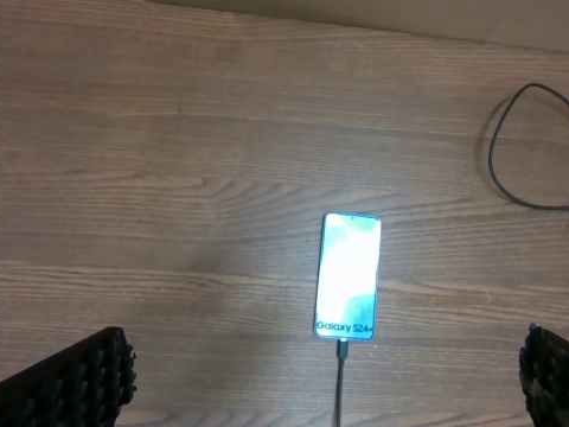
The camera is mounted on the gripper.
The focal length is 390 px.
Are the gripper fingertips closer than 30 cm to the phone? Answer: nope
